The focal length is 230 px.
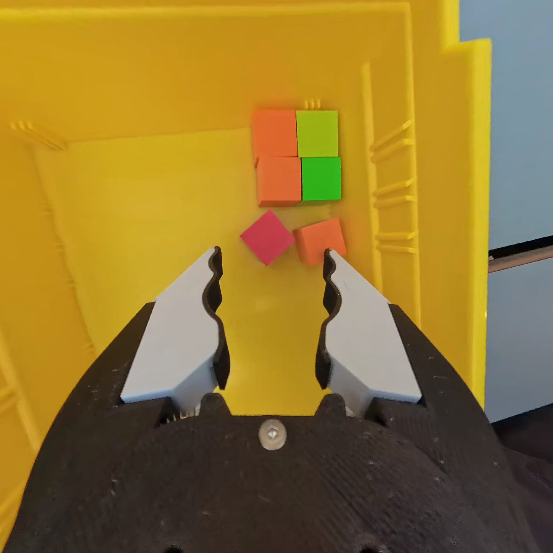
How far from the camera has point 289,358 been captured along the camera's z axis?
0.191m

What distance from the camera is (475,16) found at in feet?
0.550

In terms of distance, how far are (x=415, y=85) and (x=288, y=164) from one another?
0.225 feet

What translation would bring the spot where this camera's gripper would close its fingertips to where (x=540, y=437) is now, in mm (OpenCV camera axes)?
(258, 172, 74)

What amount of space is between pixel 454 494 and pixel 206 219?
0.167 metres

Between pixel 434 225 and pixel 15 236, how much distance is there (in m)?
0.207

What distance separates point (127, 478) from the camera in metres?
0.044

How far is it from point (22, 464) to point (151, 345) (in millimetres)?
109

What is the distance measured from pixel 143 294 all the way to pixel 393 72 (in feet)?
0.626

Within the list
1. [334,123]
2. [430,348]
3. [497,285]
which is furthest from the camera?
[497,285]

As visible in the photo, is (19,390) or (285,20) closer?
(285,20)

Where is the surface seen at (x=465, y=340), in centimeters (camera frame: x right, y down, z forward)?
(7.9, 2.7, 9.8)

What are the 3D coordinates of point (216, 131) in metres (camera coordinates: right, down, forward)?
(-0.040, -0.097, 0.155)

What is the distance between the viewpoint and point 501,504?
4.4cm

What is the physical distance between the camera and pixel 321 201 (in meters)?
0.151

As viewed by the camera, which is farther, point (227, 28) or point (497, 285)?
point (497, 285)

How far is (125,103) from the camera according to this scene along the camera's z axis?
0.118m

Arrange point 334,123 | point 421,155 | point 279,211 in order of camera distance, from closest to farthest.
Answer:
point 421,155
point 334,123
point 279,211

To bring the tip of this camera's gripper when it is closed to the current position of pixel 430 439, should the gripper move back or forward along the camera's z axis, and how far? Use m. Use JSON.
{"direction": "back", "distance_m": 0.100}

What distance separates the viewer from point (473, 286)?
0.297 feet

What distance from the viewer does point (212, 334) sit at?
79mm

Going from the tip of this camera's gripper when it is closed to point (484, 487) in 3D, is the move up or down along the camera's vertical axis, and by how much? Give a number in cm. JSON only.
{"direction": "down", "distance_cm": 5.6}

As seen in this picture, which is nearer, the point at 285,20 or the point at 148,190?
the point at 285,20

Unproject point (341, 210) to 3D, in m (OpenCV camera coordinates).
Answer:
(0.046, -0.046, 0.163)

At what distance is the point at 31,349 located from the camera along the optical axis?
0.120m

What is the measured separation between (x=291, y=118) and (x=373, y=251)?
9.4 centimetres

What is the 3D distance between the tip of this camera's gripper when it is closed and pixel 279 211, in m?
0.037
